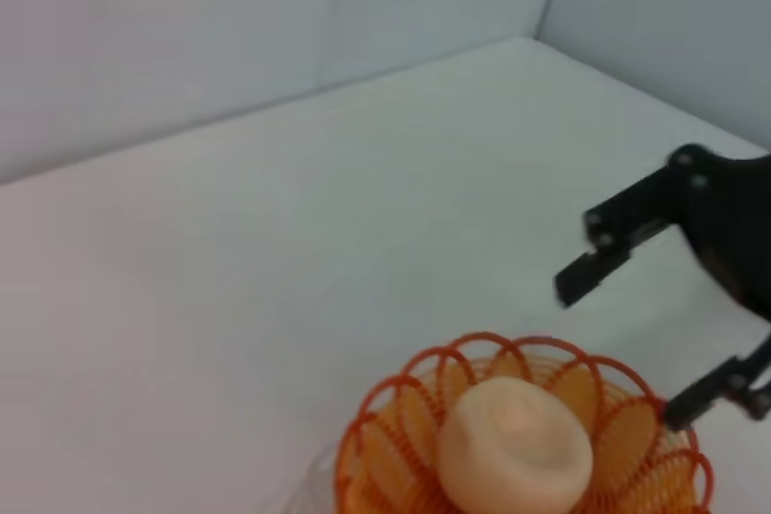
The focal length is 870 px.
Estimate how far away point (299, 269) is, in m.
0.48
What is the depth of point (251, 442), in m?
0.37
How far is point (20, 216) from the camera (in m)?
0.44
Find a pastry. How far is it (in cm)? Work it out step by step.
Position in the image: (514, 451)
Opposite edges: (449, 414), (579, 500)
Size in the image = √((579 − 449)² + (500 − 414)²) = 156 px
Real size ≈ 5.9 cm
Distance = focal length × real size / size in the image = 870 × 5.9 / 156 = 32.9 cm
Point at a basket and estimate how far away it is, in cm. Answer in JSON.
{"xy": [678, 498], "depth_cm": 35.9}
